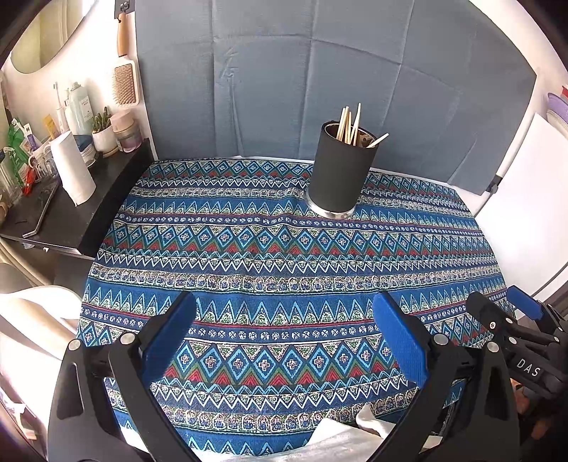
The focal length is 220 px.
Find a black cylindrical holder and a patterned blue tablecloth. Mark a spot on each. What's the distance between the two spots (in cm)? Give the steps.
Black cylindrical holder: at (337, 171), depth ~ 36.3 cm
Patterned blue tablecloth: at (270, 256), depth ~ 36.5 cm
Difference in the image plane ~ 18.7 cm
Depth difference = 36.5 - 36.3 = 0.2 cm
Distance = sqrt(difference in the image plane**2 + depth difference**2) = sqrt(18.7**2 + 0.2**2) = 18.7 cm
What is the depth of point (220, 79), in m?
0.374
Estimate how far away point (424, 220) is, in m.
0.478
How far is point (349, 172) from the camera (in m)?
0.359
